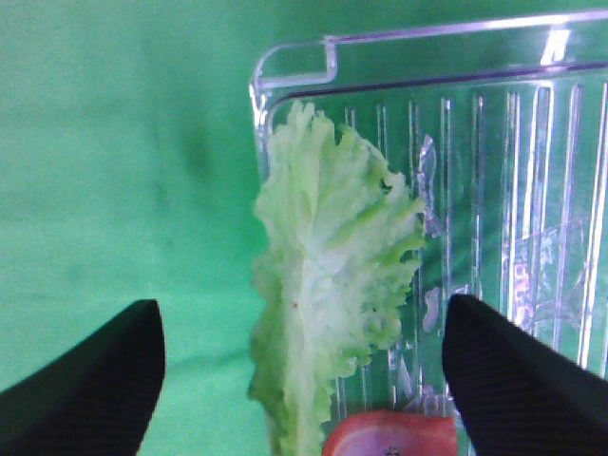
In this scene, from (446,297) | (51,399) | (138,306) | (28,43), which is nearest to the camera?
(51,399)

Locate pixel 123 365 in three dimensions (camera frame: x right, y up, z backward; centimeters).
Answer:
(-3.6, -3.2, -9.5)

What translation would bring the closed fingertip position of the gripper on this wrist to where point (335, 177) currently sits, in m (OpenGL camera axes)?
(0.012, 0.042, -0.042)

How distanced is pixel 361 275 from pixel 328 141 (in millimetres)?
55

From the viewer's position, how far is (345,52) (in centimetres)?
15.8

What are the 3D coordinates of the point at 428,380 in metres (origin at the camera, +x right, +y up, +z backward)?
(0.053, -0.072, -0.197)

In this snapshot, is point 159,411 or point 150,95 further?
point 159,411

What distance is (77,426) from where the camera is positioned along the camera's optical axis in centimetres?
7.7

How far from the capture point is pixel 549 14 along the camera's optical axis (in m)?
0.155

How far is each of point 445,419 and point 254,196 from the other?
0.400 feet

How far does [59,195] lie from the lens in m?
0.174

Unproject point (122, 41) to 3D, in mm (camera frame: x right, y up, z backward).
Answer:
(-60, 55, -158)

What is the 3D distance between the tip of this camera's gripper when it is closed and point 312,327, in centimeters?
4.9

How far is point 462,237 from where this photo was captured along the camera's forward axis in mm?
178

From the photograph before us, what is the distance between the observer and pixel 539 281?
18.4cm

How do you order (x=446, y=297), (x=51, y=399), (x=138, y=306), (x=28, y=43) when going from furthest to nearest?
(x=446, y=297), (x=28, y=43), (x=138, y=306), (x=51, y=399)

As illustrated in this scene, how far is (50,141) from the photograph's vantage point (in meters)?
0.168

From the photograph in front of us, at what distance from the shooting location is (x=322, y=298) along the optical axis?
0.170m

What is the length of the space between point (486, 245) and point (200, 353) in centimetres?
12.2

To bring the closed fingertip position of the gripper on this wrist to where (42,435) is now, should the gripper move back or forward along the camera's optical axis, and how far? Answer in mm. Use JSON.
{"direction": "back", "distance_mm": 54}

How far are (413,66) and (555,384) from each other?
112 mm

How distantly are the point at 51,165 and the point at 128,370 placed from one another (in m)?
0.103

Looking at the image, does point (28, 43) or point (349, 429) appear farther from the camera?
point (349, 429)

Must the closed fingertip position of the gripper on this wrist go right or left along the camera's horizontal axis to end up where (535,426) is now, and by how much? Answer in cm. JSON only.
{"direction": "right", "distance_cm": 4.0}

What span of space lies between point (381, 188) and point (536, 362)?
9.2 cm

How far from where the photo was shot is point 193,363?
19.6cm

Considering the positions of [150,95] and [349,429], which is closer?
[150,95]
